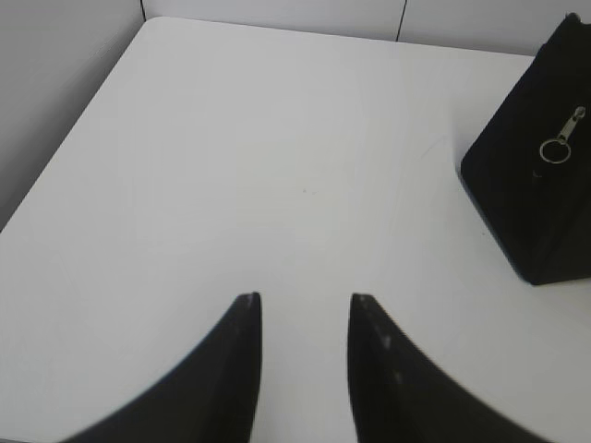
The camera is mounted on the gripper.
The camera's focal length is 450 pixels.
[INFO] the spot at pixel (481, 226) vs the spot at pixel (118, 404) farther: the spot at pixel (481, 226)
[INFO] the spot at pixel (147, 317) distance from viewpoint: 36.9 centimeters
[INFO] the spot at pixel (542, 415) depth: 33.6 centimeters
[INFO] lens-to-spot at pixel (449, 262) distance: 42.1 centimeters
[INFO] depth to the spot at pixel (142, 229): 42.6 centimeters
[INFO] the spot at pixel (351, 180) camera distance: 48.3 centimeters
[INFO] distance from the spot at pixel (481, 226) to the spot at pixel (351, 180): 13.7 centimeters
